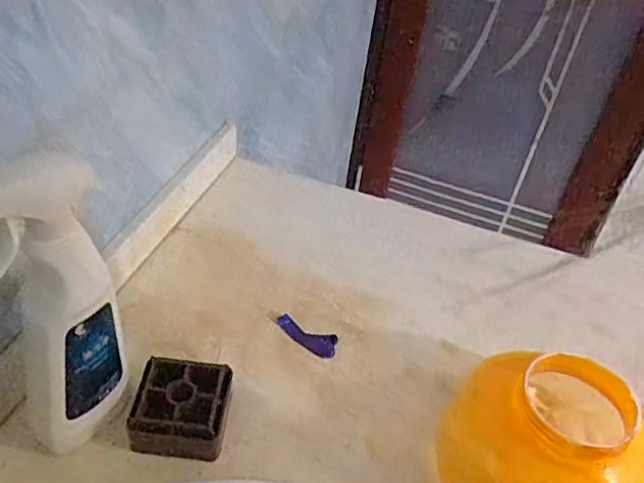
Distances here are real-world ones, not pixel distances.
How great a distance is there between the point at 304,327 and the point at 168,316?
0.475 feet

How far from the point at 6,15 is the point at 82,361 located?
0.26m

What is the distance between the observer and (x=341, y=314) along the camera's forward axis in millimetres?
687

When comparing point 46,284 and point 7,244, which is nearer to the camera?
point 7,244

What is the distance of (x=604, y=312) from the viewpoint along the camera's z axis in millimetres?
733

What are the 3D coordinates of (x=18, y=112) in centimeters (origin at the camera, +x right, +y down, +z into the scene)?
(-22.9, -9.7, 46.2)

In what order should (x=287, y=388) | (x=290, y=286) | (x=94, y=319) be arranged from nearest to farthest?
1. (x=94, y=319)
2. (x=287, y=388)
3. (x=290, y=286)

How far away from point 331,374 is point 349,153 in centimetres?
128.3

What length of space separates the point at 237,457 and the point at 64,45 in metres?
0.37

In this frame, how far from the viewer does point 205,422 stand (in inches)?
20.45

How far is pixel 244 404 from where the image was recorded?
0.58 metres

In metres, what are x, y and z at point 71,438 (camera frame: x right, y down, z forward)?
(-0.209, 0.164, 0.512)

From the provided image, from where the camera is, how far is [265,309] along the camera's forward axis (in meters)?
0.68

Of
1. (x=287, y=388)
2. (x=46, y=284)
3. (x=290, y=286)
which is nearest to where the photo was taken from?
(x=46, y=284)

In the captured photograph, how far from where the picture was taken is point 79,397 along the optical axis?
49.4 cm

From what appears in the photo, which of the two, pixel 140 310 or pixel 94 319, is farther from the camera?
pixel 140 310

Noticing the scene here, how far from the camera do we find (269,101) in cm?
105.3

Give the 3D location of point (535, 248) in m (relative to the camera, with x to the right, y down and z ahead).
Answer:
(0.268, 0.008, 0.801)

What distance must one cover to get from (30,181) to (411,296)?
0.46 m

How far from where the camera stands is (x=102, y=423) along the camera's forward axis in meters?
0.53

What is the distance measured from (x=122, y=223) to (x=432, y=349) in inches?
14.26

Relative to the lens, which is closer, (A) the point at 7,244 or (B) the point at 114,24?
(A) the point at 7,244

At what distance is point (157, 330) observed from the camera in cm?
64.0
